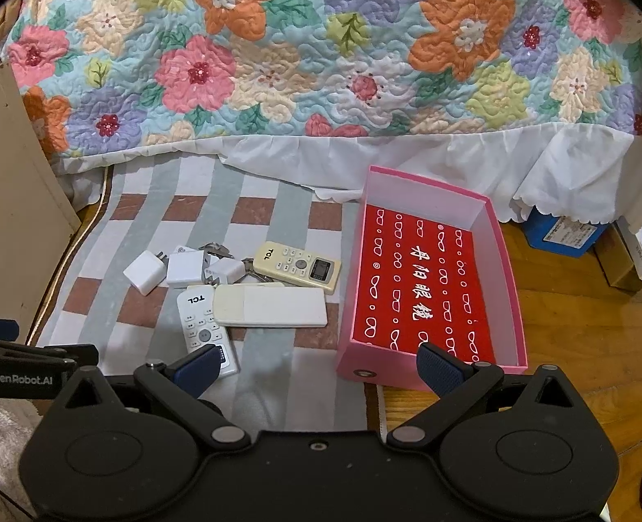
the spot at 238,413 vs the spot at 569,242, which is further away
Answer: The spot at 569,242
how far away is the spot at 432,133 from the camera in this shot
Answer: 17.8 inches
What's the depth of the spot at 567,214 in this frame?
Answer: 17.0 inches
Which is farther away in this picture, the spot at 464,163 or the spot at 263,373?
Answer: The spot at 464,163
